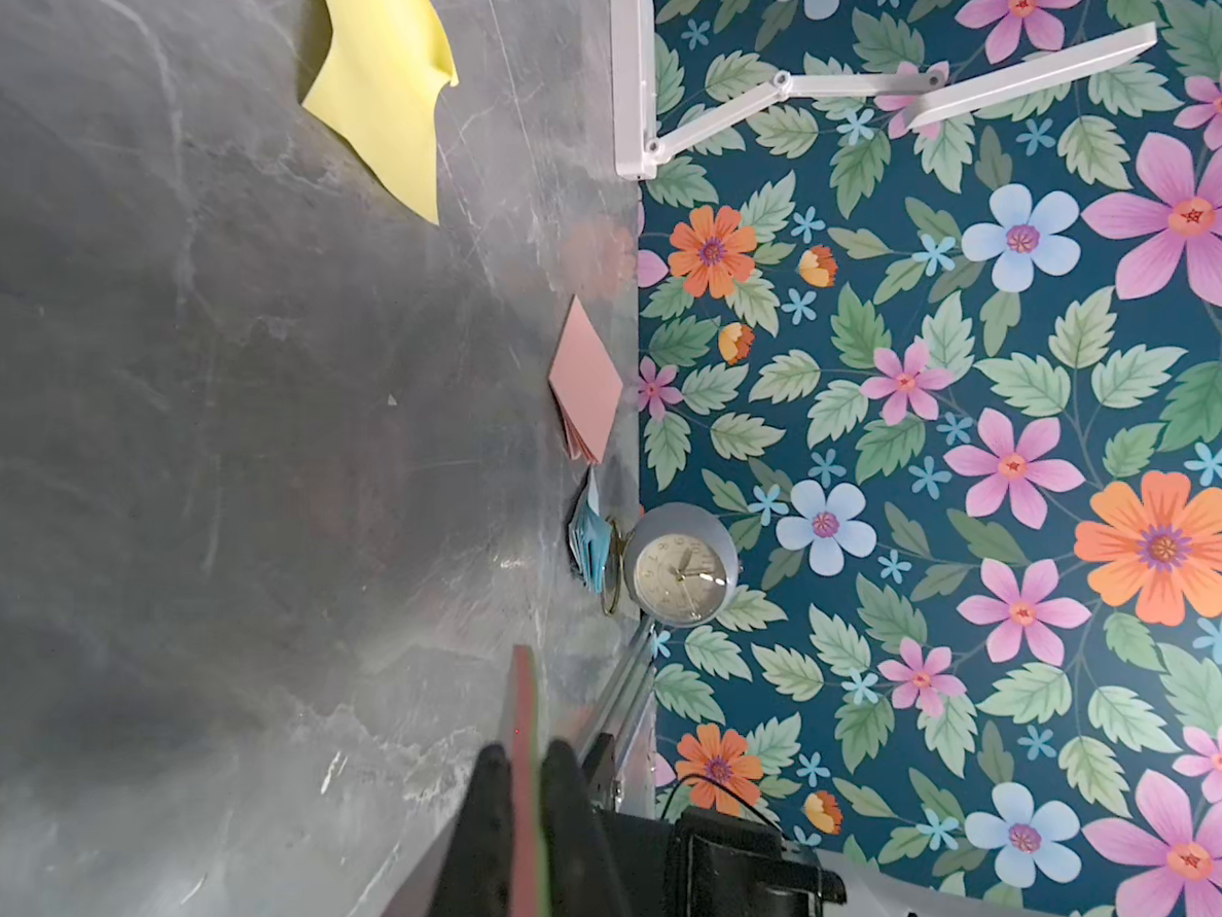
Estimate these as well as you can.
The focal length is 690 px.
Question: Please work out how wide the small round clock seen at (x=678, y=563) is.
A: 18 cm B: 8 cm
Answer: B

